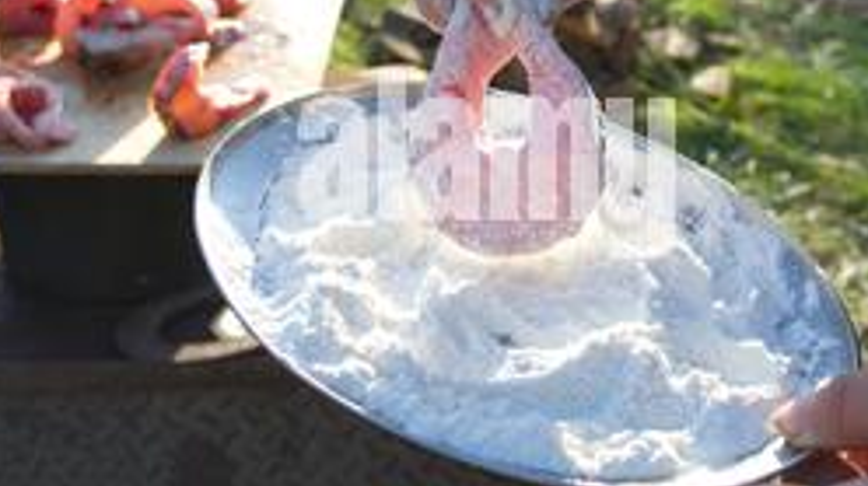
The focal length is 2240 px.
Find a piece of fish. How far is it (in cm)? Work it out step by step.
Position in the image: (201, 96)
Opposite edges: (152, 92), (260, 103)
Size in pixels = √((260 − 152)² + (103 − 92)²) = 109 px
Actual size ≈ 5.2 cm
Distance = focal length × actual size / size in pixels = 2240 × 5.2 / 109 = 106.9 cm
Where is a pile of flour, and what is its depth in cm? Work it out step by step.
Position in the image: (540, 323)
Opposite edges: (260, 253), (834, 365)
Size in pixels = √((834 − 260)² + (365 − 253)²) = 585 px
Actual size ≈ 21.0 cm
Distance = focal length × actual size / size in pixels = 2240 × 21.0 / 585 = 80.4 cm
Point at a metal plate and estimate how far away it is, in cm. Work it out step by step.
Position in the image: (239, 288)
Opposite edges: (197, 204), (855, 365)
Size in pixels = √((855 − 197)² + (365 − 204)²) = 677 px
Actual size ≈ 25.4 cm
Distance = focal length × actual size / size in pixels = 2240 × 25.4 / 677 = 84.0 cm
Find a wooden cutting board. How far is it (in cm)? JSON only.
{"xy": [124, 103], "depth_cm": 110.4}
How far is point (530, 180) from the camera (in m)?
0.822
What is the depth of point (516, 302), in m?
0.812
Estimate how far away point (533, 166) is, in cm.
82.2
